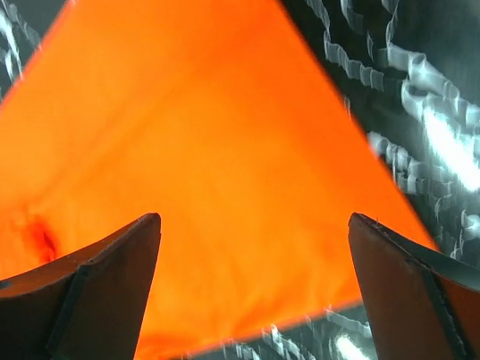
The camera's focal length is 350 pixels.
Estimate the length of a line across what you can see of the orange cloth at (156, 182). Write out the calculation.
Physical span ≈ 35.4 cm
Edges: (55, 24), (254, 335)
Span in pixels = √((254 − 55)² + (335 − 24)²) = 369 px
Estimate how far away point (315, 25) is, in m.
0.233
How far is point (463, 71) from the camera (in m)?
0.218
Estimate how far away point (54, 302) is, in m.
0.073
